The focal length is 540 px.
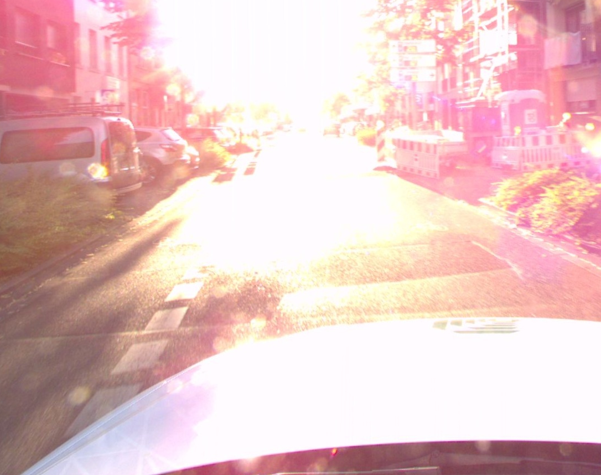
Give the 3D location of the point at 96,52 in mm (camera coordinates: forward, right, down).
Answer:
(30424, -9908, -9378)

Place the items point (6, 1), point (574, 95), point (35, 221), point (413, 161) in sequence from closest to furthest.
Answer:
point (35, 221), point (413, 161), point (574, 95), point (6, 1)

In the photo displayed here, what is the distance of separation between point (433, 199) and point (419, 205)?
0.83 m

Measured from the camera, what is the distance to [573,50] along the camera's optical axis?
16.8 metres

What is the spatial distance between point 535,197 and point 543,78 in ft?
49.7

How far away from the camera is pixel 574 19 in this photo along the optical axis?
18.5 meters

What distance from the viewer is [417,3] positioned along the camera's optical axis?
2082 centimetres

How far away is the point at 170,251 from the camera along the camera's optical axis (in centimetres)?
766

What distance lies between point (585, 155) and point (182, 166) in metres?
11.0

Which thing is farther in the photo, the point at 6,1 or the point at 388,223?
the point at 6,1

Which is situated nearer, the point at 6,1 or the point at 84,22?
the point at 6,1

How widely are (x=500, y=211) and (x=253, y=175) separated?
405 inches

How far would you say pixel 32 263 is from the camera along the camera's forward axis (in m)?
7.18

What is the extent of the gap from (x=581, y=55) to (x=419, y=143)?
803cm

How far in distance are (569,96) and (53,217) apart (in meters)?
18.1

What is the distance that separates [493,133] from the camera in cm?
1691

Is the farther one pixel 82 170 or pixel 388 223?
pixel 82 170

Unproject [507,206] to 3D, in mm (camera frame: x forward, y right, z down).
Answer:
(8213, 3265, -375)

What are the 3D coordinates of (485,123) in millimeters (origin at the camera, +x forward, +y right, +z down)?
(16971, 6067, -3543)

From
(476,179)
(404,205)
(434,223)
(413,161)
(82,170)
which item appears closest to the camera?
(434,223)

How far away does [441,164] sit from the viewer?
1400 centimetres

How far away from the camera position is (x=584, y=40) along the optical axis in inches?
623

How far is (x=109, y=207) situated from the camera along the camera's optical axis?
9.78 meters
